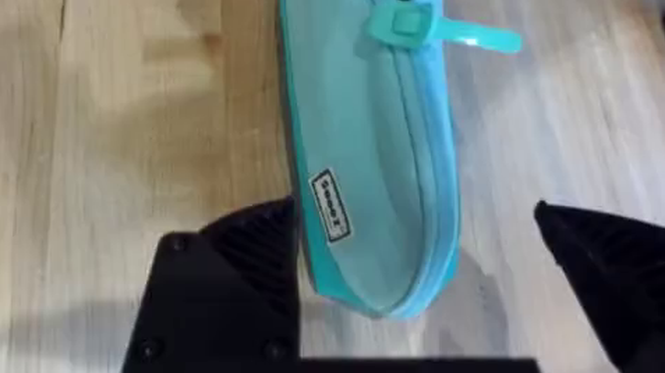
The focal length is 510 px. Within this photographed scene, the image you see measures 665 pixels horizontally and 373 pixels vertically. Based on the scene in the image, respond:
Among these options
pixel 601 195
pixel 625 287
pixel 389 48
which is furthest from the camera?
pixel 601 195

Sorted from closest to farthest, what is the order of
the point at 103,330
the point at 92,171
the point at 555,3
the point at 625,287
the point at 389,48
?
the point at 625,287
the point at 389,48
the point at 103,330
the point at 92,171
the point at 555,3

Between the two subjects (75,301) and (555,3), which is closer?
(75,301)

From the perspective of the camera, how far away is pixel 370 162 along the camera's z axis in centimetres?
22.0

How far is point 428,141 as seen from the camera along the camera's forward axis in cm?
19.9

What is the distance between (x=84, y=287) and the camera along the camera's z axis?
0.247 m

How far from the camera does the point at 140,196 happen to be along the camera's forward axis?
265 millimetres

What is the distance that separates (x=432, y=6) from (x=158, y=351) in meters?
0.160

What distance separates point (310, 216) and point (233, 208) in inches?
1.75

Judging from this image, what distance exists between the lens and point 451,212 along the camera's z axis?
199 mm

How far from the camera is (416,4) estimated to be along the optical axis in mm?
203

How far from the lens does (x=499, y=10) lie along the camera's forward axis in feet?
1.176

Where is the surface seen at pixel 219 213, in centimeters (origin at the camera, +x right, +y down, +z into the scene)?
(-6.1, 1.5, 27.2)

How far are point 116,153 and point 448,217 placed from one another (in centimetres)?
17.9

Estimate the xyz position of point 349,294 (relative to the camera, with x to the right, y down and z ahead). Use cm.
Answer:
(0.8, 5.3, 25.2)

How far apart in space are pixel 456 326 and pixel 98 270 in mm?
192

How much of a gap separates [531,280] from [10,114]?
0.305 metres

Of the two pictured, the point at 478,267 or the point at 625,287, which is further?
the point at 478,267

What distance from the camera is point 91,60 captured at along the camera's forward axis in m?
0.281

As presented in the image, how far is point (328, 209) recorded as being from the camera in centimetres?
24.2

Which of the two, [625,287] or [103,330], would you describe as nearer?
[625,287]

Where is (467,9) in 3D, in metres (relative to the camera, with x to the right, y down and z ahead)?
(0.092, -0.122, 0.353)

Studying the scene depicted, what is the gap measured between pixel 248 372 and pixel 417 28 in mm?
149
